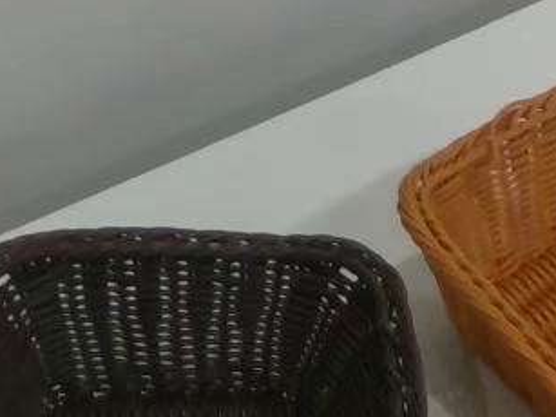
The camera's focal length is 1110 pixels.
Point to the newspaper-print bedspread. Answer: Not in the image
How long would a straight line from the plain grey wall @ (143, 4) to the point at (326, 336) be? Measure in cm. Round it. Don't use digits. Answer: Twenty-five centimetres
